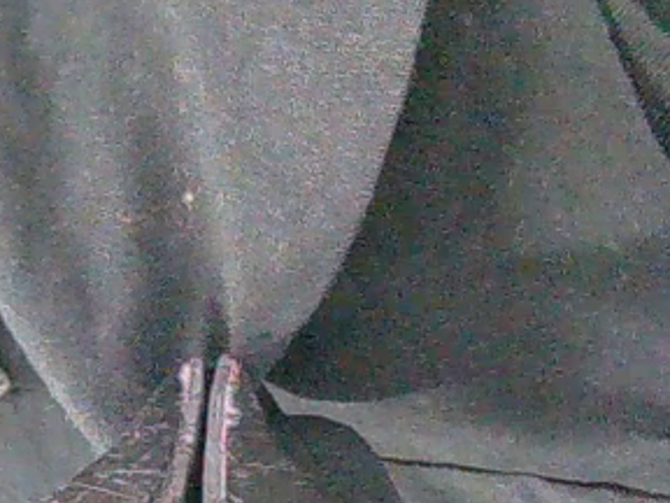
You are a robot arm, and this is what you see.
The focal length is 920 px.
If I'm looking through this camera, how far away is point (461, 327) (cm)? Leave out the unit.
18.5

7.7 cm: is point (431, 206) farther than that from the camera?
yes

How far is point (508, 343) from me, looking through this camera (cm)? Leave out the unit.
18.1

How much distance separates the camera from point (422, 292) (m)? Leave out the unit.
0.186

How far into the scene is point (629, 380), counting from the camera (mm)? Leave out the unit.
171

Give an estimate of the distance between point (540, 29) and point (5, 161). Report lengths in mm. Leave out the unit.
112

